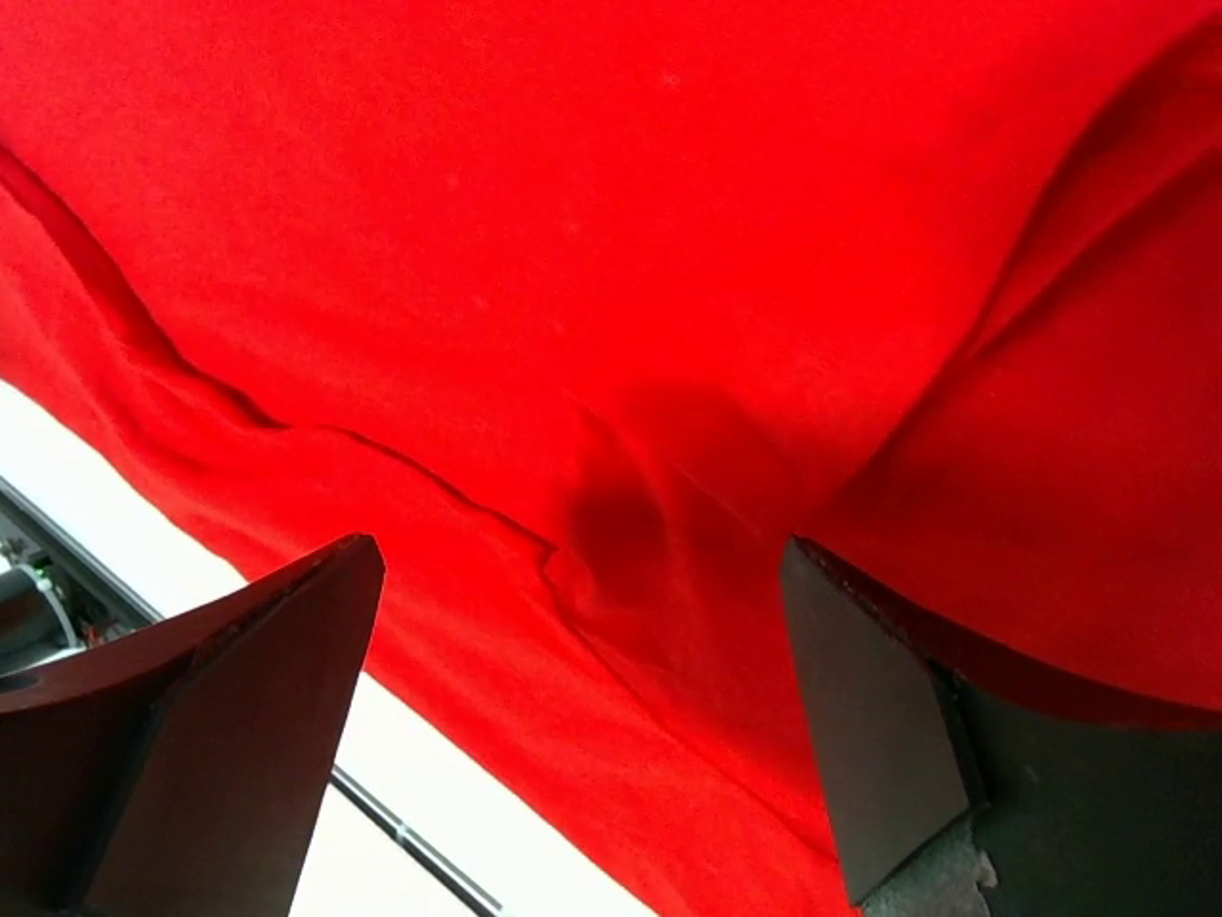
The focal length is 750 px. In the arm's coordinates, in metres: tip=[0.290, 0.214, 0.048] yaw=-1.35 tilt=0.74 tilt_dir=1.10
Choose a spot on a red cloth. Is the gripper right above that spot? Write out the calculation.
Red cloth: pixel (579, 300)
Where the gripper would land: (669, 489)
Gap right in the image: about -0.025 m
Gap up in the image: about 0.040 m
Image right, in the arm's axes = (cos(yaw), sin(yaw)) = (cos(-1.35), sin(-1.35)) = (0.219, -0.976)
Image up, in the arm's axes = (-sin(yaw), cos(yaw)) = (0.976, 0.219)
Move = gap right * image right + gap up * image up = -0.025 * (0.219, -0.976) + 0.040 * (0.976, 0.219) = (0.034, 0.033) m
New position = tip + move = (0.290, 0.214) + (0.034, 0.033) = (0.324, 0.247) m
Length of the move = sqrt(0.034^2 + 0.033^2) = 0.047 m
Lined up (within 0.02 m)? 0.047 >= 0.02, so no
